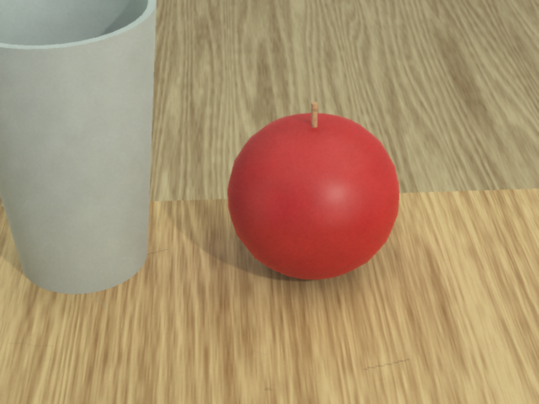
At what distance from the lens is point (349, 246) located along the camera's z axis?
41.0 cm

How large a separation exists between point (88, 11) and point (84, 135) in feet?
0.225

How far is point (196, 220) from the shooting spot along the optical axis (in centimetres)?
47.9

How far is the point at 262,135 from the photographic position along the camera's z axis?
0.423 m

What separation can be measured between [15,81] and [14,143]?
0.028 m

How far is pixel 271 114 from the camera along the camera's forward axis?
2281mm

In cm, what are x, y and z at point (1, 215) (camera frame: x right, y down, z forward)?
(-12.2, 0.6, 48.4)

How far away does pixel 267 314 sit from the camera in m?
0.423

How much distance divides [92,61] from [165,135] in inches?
72.62

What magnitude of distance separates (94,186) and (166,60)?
2144mm

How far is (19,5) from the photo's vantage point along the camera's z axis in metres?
0.425

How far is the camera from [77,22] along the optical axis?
0.434m

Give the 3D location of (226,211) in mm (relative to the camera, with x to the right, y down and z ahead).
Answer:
(-20, 4, 485)

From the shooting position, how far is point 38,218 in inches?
16.23

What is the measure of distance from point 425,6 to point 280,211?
245.8cm

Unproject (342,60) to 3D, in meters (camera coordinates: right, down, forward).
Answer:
(0.171, -0.333, 2.506)

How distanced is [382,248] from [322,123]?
0.070 m

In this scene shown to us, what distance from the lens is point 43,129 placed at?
0.384 m
